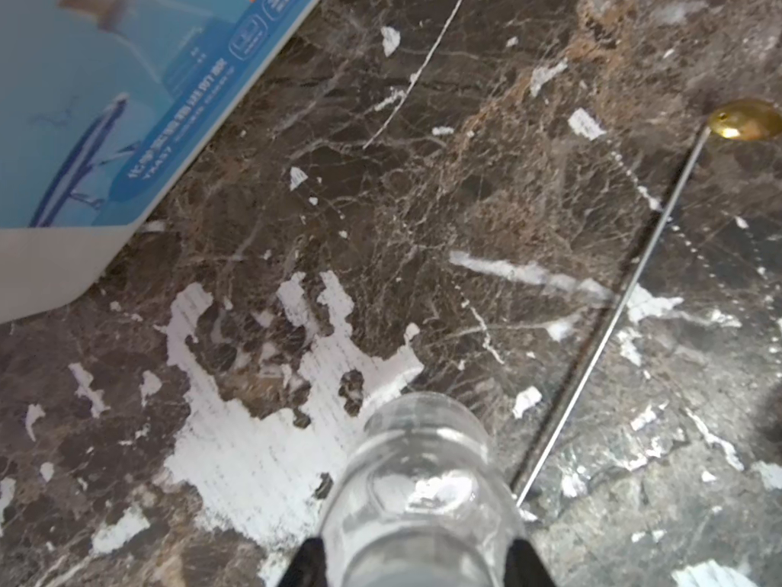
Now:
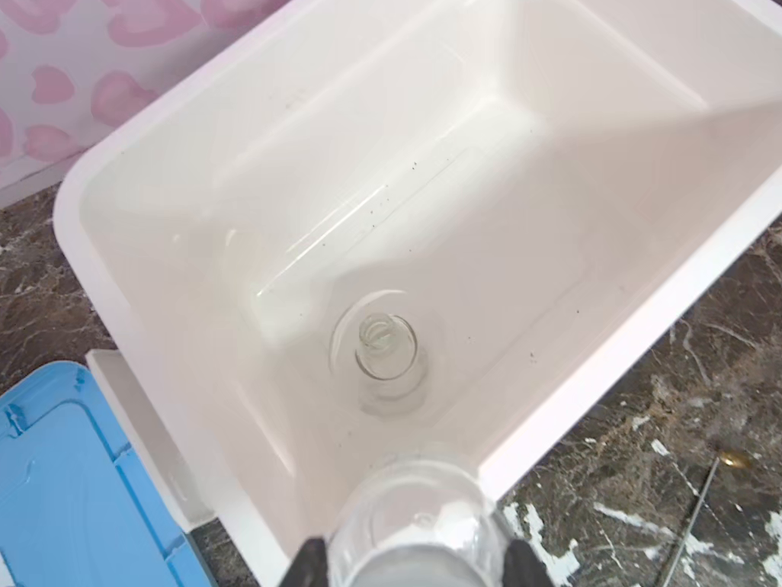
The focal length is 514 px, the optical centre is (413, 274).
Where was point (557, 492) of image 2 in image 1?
[378, 243]
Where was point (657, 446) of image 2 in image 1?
[580, 122]
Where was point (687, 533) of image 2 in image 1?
[631, 285]
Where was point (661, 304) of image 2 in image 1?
out of view
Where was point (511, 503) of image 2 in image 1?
[289, 273]
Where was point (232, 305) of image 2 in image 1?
out of view
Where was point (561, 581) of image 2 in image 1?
[390, 398]
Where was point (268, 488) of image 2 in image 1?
out of view
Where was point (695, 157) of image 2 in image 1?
out of view
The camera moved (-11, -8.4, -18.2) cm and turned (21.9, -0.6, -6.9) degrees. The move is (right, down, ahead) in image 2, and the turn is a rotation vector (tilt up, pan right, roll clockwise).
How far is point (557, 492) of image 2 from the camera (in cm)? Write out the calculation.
In image 1: (378, 243)
Lens distortion: small, but non-square pixels can throw off triangulation
Depth ~ 34.5 cm
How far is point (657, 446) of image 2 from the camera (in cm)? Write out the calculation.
In image 1: (580, 122)
Lens distortion: small, but non-square pixels can throw off triangulation
Depth ~ 34.9 cm
